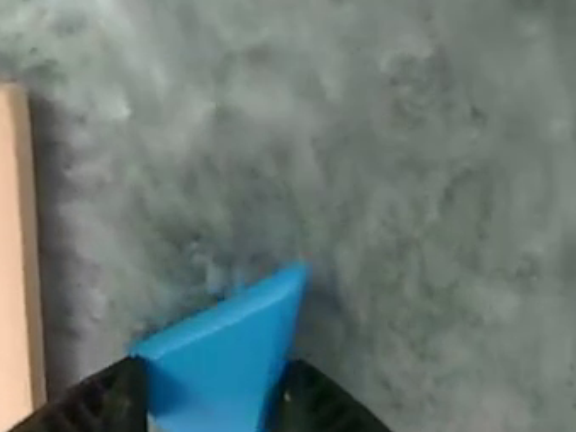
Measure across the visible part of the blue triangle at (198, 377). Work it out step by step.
Actual span ~ 2.0 cm
Endpoints: (147, 364), (270, 396)
Span in pixels = sqrt((270 - 147)**2 + (396 - 364)**2) = 127 px
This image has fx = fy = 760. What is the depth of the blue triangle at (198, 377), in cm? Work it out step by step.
Distance from the camera = focal length * actual span / span in pixels = 760 * 2.0 / 127 = 12.0 cm
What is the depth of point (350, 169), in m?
0.114
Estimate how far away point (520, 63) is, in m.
0.109
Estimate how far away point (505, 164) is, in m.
0.113
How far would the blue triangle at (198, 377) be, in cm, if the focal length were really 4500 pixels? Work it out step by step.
Distance from the camera = focal length * actual span / span in pixels = 4500 * 2.0 / 127 = 70.9 cm
